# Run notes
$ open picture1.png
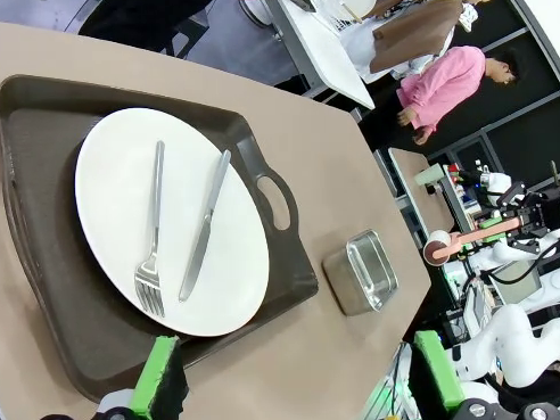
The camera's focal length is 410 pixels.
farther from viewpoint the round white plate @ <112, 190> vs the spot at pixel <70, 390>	The round white plate @ <112, 190>.
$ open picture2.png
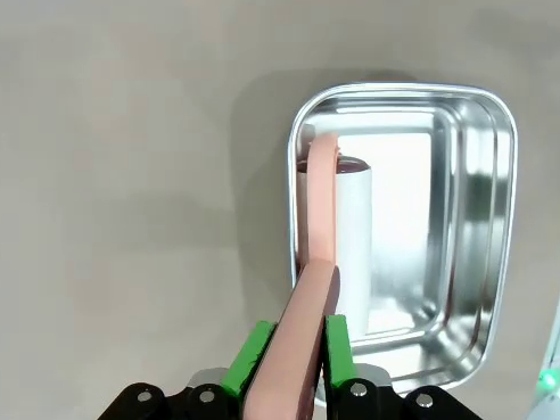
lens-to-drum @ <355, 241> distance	8 in.
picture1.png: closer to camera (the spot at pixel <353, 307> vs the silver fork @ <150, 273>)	The silver fork @ <150, 273>.
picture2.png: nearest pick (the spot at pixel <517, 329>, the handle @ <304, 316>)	The handle @ <304, 316>.
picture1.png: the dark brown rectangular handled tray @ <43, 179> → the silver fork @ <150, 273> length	5 in.
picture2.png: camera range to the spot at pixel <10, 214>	9 in.
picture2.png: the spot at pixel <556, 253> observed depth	11 in.
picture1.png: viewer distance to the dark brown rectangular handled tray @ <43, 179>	13 in.
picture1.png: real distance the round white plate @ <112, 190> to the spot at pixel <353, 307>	17 in.
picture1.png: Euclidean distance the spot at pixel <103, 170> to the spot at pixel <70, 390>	8 in.
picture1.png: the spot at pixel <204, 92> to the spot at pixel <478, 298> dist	95 in.
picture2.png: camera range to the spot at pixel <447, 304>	11 in.
